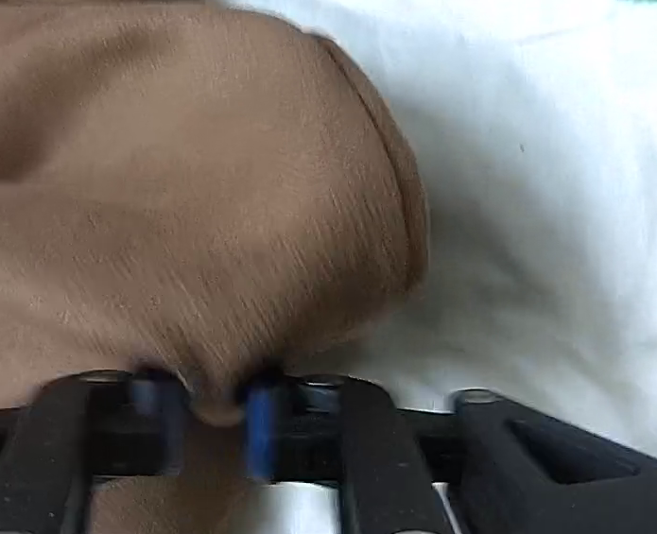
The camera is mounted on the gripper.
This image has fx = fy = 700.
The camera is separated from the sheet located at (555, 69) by 185 mm.
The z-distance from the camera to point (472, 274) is 185 mm.
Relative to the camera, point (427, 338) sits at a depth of 186 mm.
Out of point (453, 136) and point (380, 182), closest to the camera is point (380, 182).
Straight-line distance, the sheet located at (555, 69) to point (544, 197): 37 mm.
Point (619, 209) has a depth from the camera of 172 mm.
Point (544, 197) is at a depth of 181 mm.
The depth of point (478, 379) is 178 mm.
